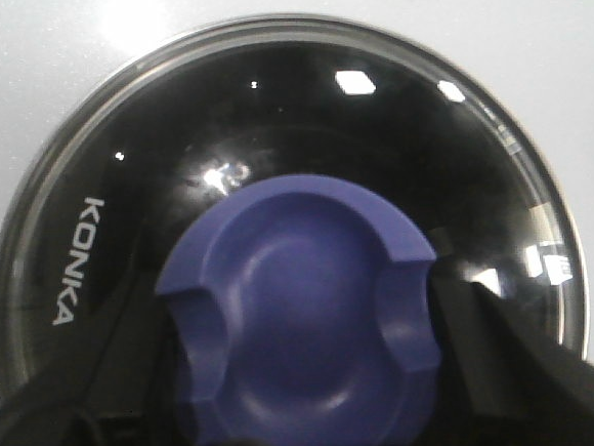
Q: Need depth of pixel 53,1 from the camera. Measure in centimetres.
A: Maybe 24.0 cm.
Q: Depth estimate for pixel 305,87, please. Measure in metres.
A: Estimated at 0.176 m.
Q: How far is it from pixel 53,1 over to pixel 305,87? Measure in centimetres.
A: Estimated: 14.8 cm.
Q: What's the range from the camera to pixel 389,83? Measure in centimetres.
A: Roughly 17.5 cm from the viewpoint.
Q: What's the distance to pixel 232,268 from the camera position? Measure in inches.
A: 3.8 in or so.
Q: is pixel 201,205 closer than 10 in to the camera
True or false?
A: true
